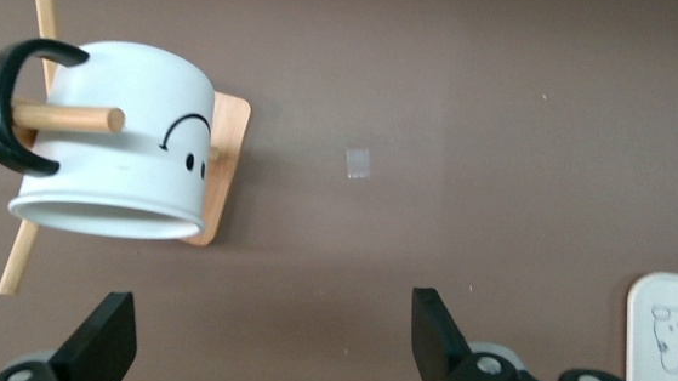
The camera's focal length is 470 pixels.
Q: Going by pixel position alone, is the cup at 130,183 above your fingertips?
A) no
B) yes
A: B
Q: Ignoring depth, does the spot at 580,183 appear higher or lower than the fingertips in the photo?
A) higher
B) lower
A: A
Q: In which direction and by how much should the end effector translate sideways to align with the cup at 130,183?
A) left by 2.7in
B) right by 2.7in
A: A
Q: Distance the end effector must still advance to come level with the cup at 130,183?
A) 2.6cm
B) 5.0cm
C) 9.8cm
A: B
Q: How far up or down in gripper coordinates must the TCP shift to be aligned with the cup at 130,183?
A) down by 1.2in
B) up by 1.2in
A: B
